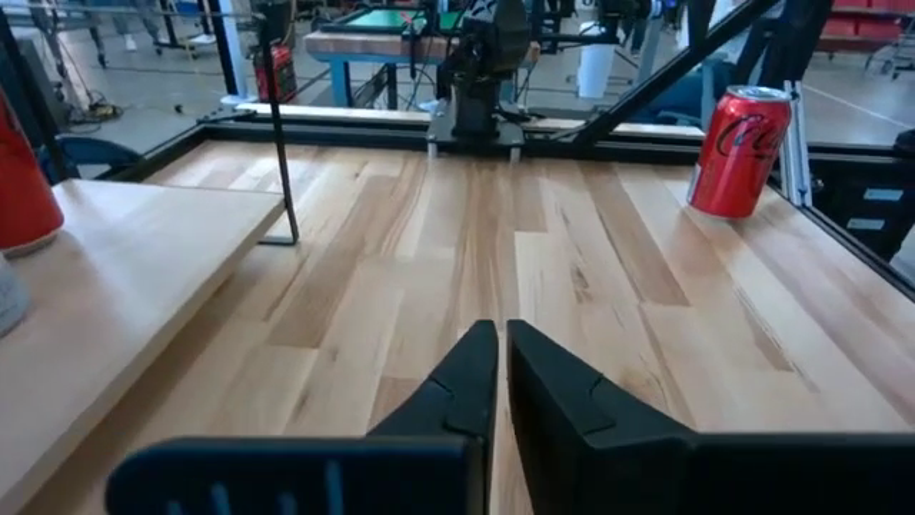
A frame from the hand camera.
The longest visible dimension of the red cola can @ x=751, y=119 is 0.12 m.
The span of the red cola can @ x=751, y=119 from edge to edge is 0.07 m.
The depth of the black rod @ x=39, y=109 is 0.38 m.
